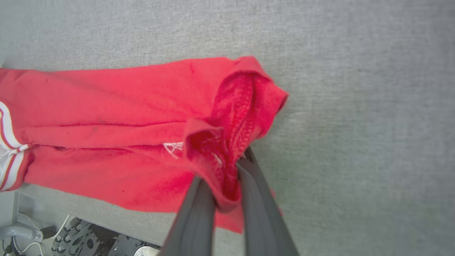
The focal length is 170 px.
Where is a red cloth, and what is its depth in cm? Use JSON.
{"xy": [114, 132], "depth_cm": 15.3}
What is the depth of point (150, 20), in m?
0.163
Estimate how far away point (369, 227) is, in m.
0.111
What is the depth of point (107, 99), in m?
0.158
